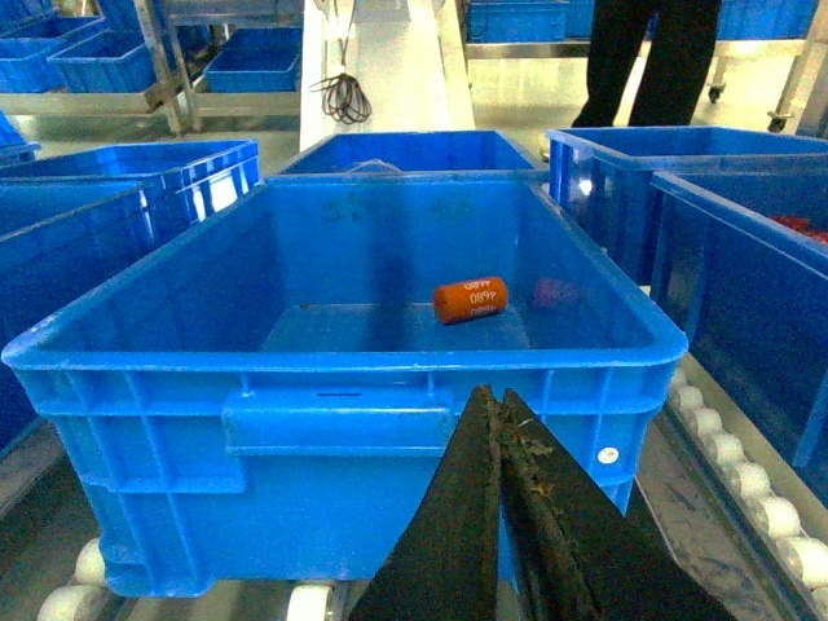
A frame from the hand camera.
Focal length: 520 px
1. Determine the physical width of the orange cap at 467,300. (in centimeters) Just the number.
4.4
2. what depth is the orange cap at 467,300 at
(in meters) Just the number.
0.600
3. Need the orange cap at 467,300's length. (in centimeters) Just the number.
8.9
